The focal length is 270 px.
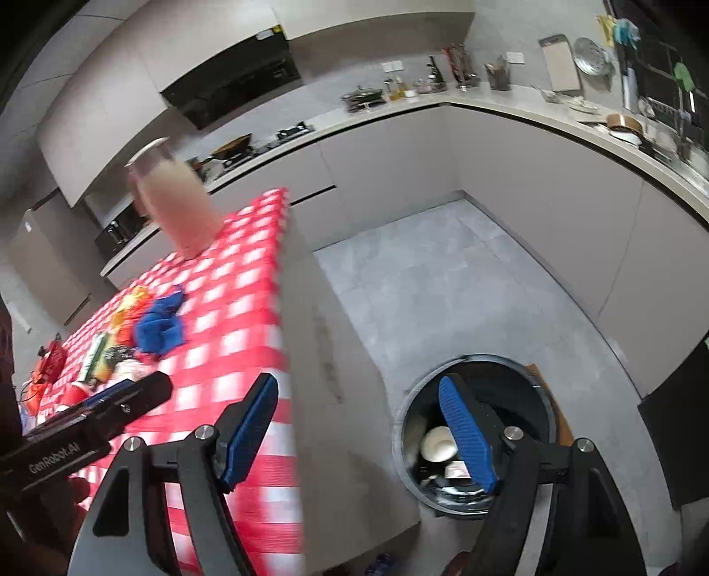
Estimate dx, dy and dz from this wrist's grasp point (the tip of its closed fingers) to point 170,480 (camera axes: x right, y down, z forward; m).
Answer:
(-0.062, 0.021, -0.070)

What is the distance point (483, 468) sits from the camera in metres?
0.06

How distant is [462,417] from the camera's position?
0.09 meters

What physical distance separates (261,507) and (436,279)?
4.636 ft

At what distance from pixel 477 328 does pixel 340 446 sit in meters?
1.00

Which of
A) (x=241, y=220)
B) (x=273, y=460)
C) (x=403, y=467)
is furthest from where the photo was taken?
(x=241, y=220)

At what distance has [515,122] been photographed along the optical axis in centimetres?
85.9

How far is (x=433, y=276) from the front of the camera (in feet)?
4.79

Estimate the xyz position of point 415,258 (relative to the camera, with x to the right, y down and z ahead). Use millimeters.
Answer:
(352, -276, 1597)

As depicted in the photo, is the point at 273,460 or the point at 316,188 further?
the point at 316,188

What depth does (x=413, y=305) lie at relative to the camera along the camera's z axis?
137.2 centimetres

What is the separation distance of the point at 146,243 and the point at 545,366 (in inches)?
100.93

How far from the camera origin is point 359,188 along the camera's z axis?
1.69 meters

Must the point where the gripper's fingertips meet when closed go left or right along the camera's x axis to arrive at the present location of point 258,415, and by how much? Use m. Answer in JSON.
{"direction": "left", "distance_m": 0.038}

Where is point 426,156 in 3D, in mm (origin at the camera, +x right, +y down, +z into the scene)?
(466, -998, 1595)

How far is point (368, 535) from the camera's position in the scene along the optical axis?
0.908 feet

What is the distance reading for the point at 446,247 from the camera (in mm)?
1579

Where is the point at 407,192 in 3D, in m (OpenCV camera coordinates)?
(0.359, -0.787, 1.778)

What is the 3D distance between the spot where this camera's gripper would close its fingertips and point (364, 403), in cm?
53.0

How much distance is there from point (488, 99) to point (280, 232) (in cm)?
143.0

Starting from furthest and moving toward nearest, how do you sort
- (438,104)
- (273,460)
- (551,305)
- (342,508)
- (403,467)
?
(438,104), (551,305), (403,467), (342,508), (273,460)

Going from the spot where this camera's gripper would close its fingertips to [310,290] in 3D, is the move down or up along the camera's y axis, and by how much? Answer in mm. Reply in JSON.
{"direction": "up", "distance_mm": 65}

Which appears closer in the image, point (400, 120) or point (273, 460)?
point (273, 460)

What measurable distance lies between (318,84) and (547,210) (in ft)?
5.86

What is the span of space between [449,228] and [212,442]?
1831 mm

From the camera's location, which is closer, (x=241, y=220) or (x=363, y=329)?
(x=241, y=220)

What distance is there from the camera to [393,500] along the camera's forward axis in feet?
1.61
